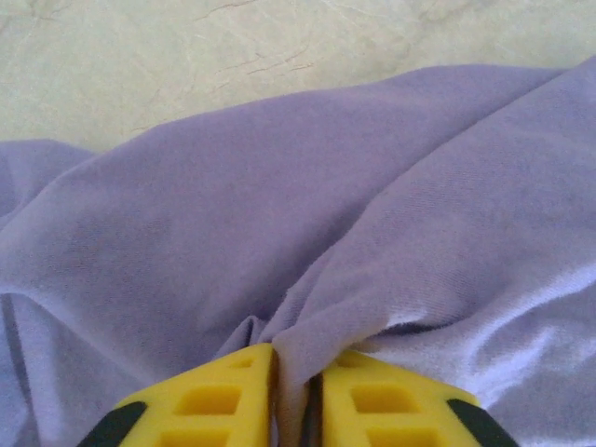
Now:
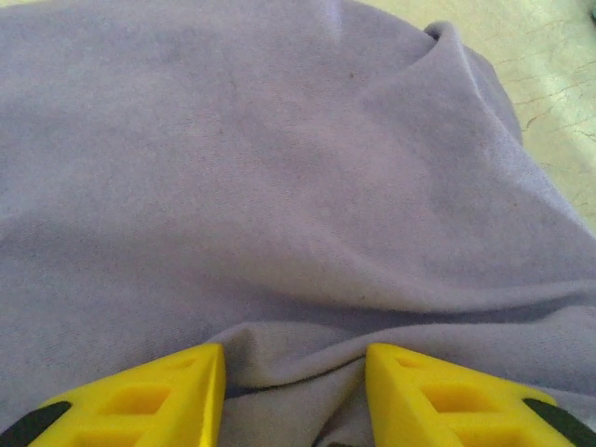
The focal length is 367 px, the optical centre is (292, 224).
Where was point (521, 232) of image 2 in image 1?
out of view
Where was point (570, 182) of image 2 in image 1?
out of view
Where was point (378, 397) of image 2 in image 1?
on the gripper
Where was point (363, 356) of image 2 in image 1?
moved
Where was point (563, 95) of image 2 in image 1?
out of view
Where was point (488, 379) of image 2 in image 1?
on the gripper
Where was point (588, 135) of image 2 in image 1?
out of view
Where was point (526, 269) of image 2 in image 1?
out of view
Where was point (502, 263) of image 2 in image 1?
out of view
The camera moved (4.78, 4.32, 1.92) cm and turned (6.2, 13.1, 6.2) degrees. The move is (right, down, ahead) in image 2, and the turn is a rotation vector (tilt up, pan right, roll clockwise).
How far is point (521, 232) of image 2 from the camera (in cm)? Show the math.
Same point in image 1: out of view, so can't triangulate
Estimated depth: about 11.2 cm
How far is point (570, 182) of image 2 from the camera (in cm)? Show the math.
Same point in image 1: out of view, so can't triangulate
Estimated depth: about 21.4 cm
